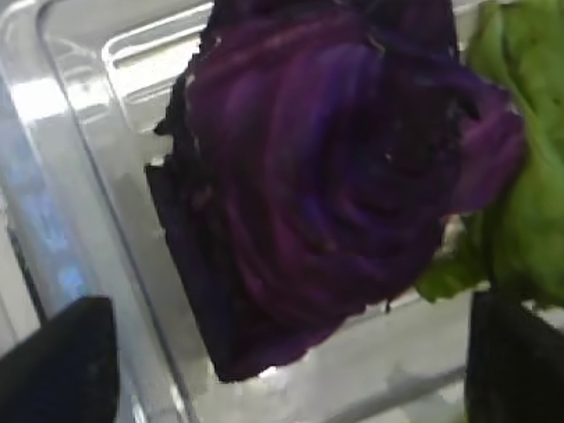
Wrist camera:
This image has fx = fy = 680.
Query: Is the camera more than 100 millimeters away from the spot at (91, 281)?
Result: yes
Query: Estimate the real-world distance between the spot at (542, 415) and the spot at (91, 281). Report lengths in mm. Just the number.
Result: 179
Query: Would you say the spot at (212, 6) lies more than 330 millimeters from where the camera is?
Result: no
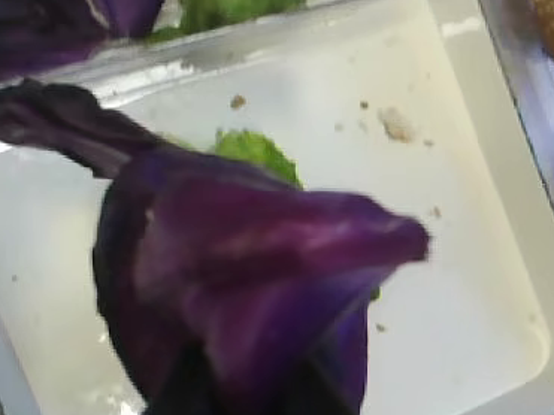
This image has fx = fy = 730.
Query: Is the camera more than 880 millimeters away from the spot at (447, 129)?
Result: no
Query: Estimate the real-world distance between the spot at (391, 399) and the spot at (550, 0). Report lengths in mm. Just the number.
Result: 186
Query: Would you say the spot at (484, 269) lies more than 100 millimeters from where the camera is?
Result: yes
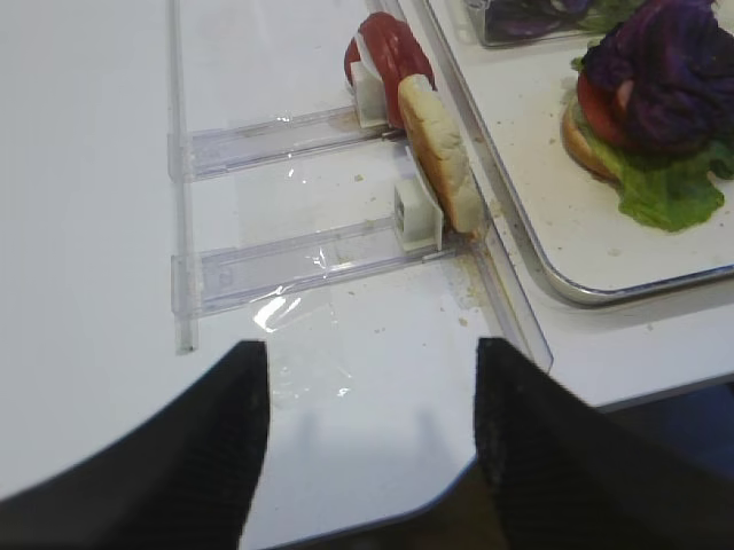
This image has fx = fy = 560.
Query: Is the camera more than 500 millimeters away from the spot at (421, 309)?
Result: no
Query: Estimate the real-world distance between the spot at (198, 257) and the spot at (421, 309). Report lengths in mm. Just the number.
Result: 138
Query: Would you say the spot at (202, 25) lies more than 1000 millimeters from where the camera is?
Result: no
